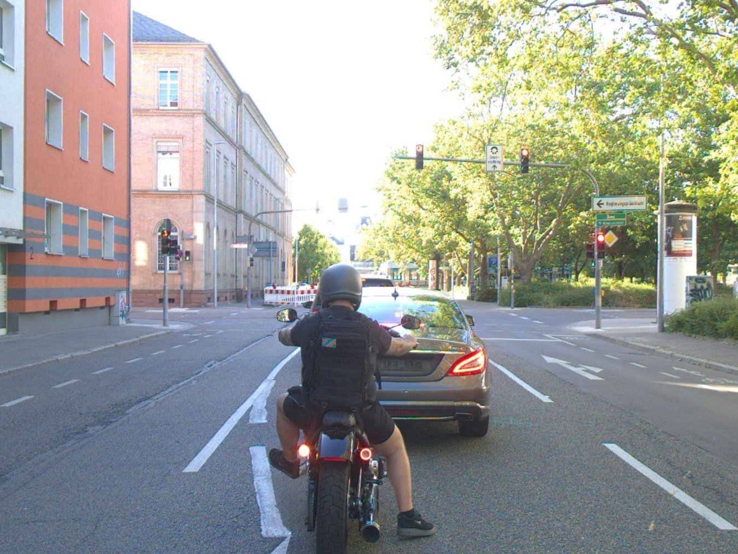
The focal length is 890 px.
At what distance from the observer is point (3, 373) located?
14926 mm

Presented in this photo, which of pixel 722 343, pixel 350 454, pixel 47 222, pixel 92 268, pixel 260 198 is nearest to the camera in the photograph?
pixel 350 454

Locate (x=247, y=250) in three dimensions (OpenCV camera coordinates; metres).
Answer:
(-8.70, -1.80, 63.64)

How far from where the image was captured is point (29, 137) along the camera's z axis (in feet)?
72.5

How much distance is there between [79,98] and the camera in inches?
1022

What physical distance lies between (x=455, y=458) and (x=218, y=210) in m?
46.8

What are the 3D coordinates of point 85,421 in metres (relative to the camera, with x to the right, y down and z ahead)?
(-3.21, 1.56, 10.11)

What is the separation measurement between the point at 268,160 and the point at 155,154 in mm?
28557

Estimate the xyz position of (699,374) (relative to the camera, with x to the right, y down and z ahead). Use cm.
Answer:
(581, 164, 1551)

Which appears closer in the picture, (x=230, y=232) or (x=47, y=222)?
(x=47, y=222)

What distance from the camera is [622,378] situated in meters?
14.6

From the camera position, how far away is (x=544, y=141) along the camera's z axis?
49583mm

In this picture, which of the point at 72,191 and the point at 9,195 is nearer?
the point at 9,195

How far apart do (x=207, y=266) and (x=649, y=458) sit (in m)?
44.5

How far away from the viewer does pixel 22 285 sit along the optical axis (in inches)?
867

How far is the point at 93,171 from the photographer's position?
2731 centimetres

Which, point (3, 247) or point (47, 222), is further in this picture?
point (47, 222)

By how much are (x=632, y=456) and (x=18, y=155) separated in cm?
1803

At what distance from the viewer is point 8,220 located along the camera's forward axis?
21048 millimetres

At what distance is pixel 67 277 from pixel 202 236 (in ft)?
77.0

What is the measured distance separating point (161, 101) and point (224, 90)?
7.16 meters

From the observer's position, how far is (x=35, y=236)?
69.3 ft

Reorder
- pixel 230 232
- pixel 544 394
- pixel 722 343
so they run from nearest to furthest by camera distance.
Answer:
pixel 544 394 < pixel 722 343 < pixel 230 232
